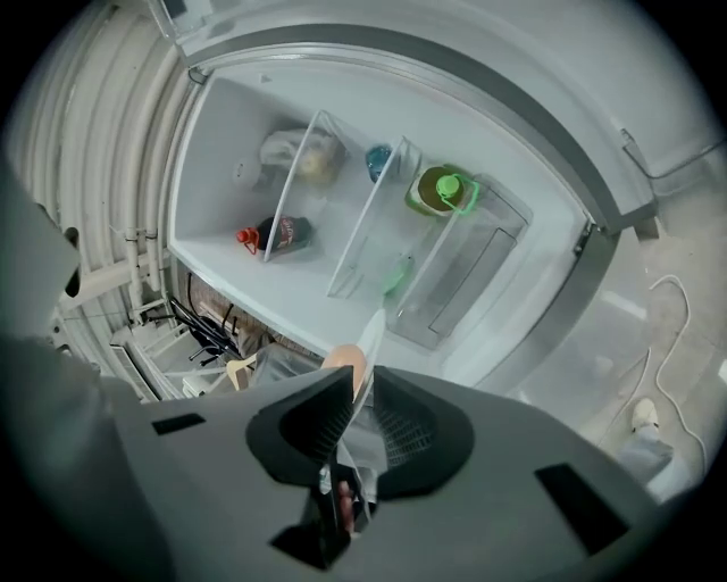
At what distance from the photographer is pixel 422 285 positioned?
1.130ft

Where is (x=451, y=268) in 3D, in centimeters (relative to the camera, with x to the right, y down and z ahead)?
(17.3, -3.3, 31.4)

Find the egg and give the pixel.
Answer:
(344, 354)

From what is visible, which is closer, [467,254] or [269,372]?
[467,254]

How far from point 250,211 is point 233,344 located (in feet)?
1.74

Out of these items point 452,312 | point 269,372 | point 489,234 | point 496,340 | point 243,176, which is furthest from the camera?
point 269,372

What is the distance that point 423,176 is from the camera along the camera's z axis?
28.3 centimetres

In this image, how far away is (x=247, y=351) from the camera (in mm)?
541

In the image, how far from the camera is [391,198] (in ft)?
1.85

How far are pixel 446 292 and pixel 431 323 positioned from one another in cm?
7.7

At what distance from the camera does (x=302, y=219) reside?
57.6 centimetres

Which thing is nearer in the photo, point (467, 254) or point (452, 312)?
point (467, 254)

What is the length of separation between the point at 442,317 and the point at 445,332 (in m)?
0.04

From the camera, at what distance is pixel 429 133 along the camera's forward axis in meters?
0.23

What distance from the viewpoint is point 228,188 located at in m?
0.38

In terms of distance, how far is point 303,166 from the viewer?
16.42 inches

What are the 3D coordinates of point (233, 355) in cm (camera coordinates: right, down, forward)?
(-52.8, 28.3, 57.6)

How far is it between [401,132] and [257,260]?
44.7cm
